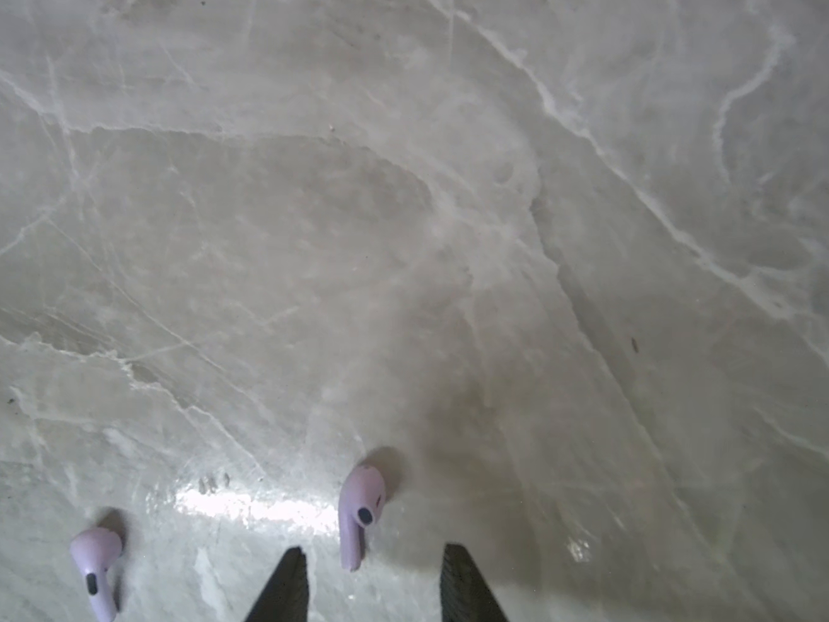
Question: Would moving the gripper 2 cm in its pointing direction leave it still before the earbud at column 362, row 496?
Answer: Yes.

